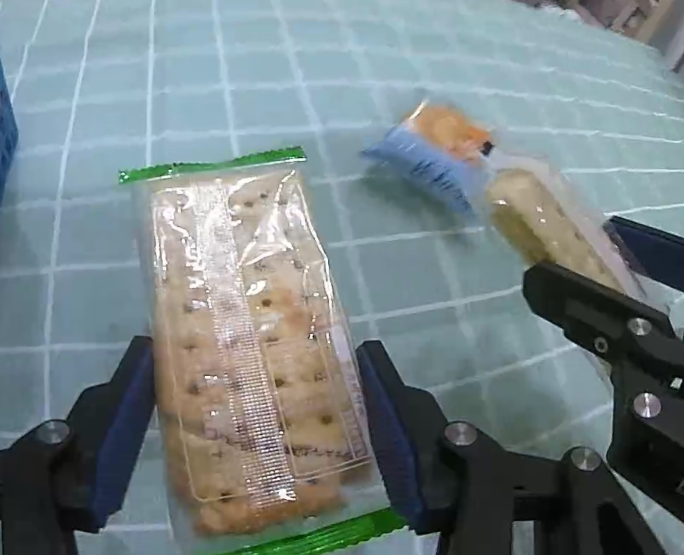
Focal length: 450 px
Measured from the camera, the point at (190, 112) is 22 centimeters away.
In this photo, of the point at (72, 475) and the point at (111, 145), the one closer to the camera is the point at (72, 475).
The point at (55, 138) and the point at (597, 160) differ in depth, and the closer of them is the point at (55, 138).
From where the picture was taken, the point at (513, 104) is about 30 centimeters away.
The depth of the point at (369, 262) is 21 centimeters.
